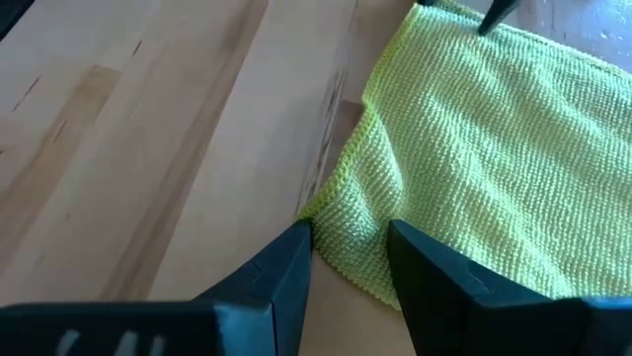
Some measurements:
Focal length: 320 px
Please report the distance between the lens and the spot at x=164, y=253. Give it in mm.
Around 100 mm.
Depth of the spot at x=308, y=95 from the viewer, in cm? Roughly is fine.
Roughly 13 cm from the viewpoint.
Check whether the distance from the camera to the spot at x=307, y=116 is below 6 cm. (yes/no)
no
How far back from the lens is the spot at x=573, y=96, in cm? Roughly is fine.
Its depth is about 13 cm.
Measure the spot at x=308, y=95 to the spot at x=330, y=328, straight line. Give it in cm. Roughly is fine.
Roughly 8 cm in a straight line.
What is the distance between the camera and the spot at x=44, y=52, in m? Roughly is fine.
Estimated at 0.12 m.
